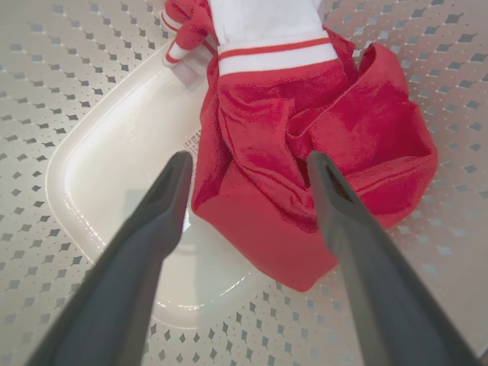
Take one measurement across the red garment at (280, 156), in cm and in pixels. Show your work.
Physical size: about 14.0 cm
Edges: (200, 216), (400, 67)
Size in pixels = sqrt((400 - 200)^2 + (216 - 67)^2) = 249 px
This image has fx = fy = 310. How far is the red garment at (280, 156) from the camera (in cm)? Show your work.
Depth = focal length * physical size / size in pixels = 310 * 14.0 / 249 = 17.4 cm
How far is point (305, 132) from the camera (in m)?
0.157
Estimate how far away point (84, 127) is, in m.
0.226
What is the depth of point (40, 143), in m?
0.205
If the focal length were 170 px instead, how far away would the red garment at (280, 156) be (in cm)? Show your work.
Depth = focal length * physical size / size in pixels = 170 * 14.0 / 249 = 9.6 cm
